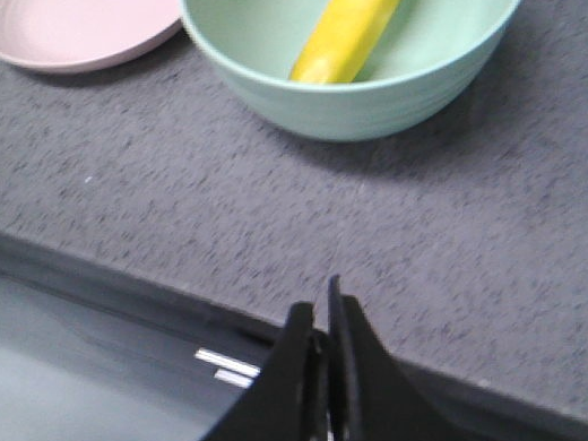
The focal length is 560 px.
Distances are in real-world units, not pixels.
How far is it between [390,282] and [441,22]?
184mm

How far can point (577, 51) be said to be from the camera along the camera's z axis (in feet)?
1.222

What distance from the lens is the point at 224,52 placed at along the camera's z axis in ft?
1.093

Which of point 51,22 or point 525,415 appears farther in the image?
point 51,22

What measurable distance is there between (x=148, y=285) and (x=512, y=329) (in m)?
0.205

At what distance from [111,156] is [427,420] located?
0.345 meters

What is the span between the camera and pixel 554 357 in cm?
28.0

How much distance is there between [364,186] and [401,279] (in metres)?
0.065

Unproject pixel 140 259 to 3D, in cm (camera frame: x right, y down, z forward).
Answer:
(-9.1, 2.3, 33.9)

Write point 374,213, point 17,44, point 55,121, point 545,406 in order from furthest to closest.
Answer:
point 17,44 → point 55,121 → point 374,213 → point 545,406

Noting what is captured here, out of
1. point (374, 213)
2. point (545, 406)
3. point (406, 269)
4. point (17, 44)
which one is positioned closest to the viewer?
point (545, 406)

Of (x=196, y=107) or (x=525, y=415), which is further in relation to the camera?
(x=196, y=107)

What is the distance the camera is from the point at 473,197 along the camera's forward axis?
32.9 centimetres

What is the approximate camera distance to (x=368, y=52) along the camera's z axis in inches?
13.60

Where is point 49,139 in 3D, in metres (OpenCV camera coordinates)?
(-0.170, -0.056, 0.394)

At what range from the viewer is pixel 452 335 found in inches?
11.51

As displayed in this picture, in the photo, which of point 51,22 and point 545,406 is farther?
point 51,22

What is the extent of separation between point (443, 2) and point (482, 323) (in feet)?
0.704

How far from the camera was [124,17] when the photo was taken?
44.1 centimetres

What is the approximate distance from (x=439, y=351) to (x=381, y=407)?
227 millimetres

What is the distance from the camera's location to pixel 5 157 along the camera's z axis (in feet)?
1.283

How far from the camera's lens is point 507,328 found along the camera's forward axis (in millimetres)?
290

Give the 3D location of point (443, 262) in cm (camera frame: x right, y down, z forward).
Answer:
(8.4, 2.4, 31.2)
